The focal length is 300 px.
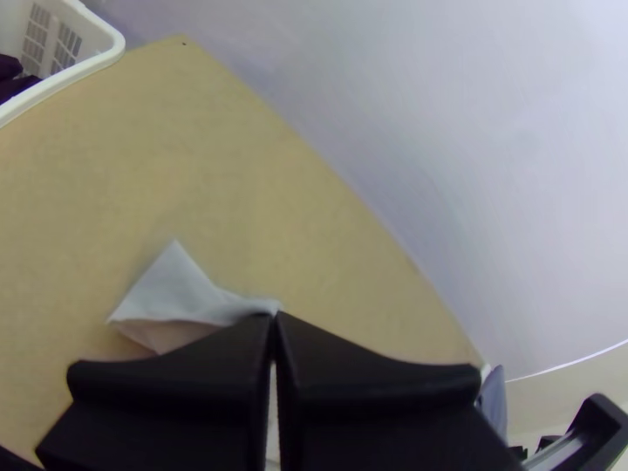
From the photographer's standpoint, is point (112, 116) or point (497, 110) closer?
point (112, 116)

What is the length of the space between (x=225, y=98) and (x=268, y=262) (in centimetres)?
25.2

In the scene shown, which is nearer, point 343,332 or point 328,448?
point 328,448

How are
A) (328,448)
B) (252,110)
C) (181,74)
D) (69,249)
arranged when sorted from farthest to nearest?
(252,110)
(181,74)
(69,249)
(328,448)

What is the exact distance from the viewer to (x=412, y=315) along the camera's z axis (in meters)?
0.514

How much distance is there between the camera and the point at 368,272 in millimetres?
463

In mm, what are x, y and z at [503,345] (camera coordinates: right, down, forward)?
(649, 356, 813)

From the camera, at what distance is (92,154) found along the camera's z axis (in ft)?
0.753

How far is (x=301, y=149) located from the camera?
46.6cm

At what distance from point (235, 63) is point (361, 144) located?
31.0 cm

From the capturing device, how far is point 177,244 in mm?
264

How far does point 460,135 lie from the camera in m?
0.500

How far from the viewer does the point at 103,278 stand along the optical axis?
204 millimetres

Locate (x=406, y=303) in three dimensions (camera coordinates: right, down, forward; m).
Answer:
(0.169, 0.119, 0.515)

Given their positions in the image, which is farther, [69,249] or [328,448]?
[69,249]

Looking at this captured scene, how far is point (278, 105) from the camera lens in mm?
575

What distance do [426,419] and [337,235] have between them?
40.2 cm

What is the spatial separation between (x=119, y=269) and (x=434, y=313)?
0.575 m

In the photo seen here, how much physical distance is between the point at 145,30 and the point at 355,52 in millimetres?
499

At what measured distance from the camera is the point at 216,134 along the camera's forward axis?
35.4 centimetres

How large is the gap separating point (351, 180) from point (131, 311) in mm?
524

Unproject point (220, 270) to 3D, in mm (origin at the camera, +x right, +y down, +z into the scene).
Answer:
(-93, 35, 288)

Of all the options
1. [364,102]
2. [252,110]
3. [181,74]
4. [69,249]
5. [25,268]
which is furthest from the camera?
[364,102]
